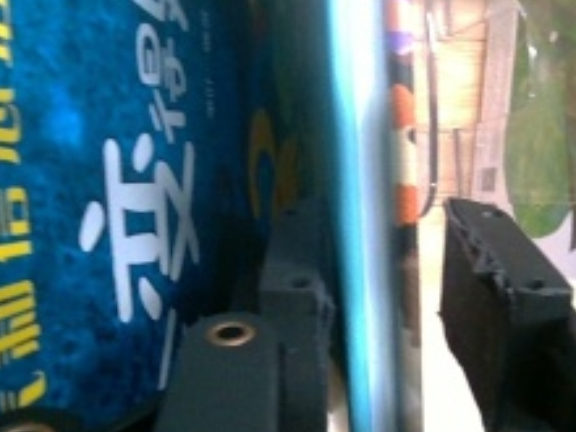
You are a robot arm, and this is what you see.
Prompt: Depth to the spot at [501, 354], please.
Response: 77 mm.

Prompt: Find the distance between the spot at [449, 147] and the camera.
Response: 347 mm.

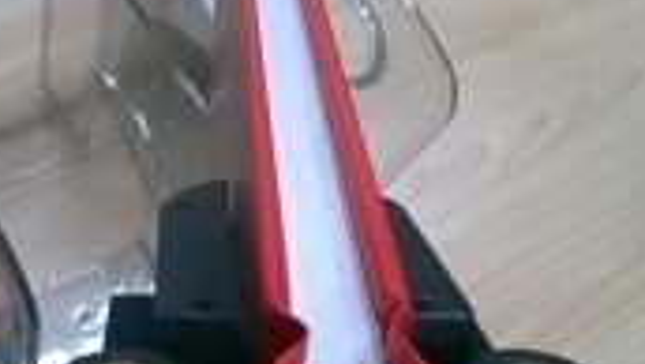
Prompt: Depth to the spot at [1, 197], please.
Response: 363 mm.

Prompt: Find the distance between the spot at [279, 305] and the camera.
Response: 74 mm.

